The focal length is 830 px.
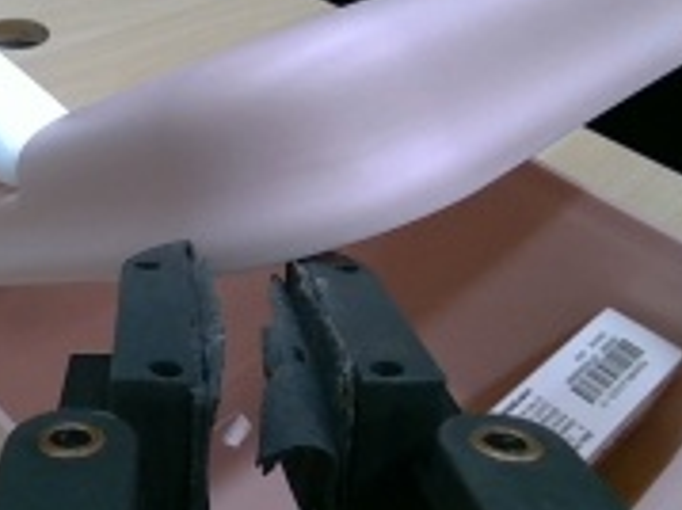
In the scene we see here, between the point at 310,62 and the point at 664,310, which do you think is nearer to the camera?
the point at 310,62

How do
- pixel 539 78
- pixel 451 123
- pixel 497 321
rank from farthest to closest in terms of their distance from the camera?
pixel 497 321 > pixel 539 78 > pixel 451 123

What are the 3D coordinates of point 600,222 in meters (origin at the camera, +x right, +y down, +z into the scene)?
(0.088, -0.011, 0.313)

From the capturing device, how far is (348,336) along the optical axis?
3.35 inches

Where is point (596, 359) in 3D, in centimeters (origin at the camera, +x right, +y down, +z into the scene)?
(8.1, 3.5, 29.3)

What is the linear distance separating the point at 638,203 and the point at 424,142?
46.8cm

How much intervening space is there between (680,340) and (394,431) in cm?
25.5

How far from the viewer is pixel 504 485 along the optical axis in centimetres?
6.7

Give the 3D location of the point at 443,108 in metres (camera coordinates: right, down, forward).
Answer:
(0.013, -0.020, 0.120)

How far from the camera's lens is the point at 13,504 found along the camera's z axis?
58 millimetres

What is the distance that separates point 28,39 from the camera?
583mm

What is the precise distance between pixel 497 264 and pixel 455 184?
8.94 inches

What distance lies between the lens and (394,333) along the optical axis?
0.087 meters

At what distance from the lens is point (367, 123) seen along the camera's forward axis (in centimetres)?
11.0

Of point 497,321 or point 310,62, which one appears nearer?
point 310,62

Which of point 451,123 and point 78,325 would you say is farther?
point 78,325

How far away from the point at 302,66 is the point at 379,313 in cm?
3.5

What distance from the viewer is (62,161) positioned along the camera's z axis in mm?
141

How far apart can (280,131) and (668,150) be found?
3.741 ft

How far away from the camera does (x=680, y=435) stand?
0.271 meters

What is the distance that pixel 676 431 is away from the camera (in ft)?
0.919

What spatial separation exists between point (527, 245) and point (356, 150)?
23.2cm

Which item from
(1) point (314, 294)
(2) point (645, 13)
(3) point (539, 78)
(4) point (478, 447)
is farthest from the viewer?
(2) point (645, 13)
